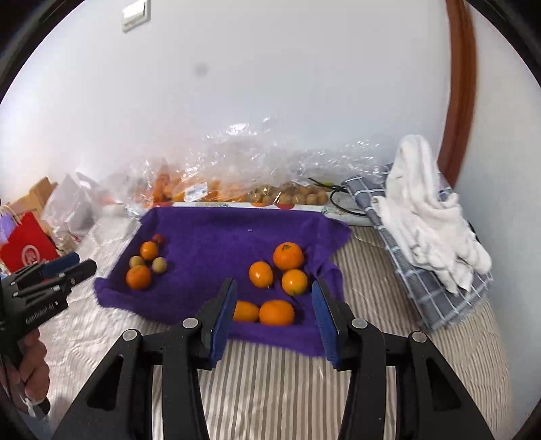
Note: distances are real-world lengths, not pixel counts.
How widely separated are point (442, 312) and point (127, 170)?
0.67 metres

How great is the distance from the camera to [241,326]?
0.675ft

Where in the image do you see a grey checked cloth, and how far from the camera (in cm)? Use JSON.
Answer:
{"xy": [436, 290], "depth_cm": 22.0}

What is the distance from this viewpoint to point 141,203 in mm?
390

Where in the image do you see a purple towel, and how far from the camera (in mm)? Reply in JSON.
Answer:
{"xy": [216, 237], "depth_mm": 351}

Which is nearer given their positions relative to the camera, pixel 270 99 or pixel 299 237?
pixel 299 237

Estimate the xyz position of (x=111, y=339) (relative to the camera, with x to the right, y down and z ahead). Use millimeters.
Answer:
(-238, 160, 201)

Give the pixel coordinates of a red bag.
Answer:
(28, 250)

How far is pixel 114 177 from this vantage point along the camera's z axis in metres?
0.39

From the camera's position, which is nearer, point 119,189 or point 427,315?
point 427,315

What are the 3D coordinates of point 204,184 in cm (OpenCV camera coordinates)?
(-15.0, -9.8, 42.4)

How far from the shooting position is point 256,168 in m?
0.40

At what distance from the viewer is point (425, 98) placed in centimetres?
32.8

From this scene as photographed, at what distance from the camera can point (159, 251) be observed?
1.072 feet

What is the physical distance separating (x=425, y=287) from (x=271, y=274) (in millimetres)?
218

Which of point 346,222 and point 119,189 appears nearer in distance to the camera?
point 346,222

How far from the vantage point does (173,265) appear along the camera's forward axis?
30.5cm

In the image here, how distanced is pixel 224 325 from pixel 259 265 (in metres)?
0.19

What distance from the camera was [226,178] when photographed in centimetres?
41.6

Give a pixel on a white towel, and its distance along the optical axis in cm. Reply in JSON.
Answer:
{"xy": [426, 216], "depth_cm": 24.3}

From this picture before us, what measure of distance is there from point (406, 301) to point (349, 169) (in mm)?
255
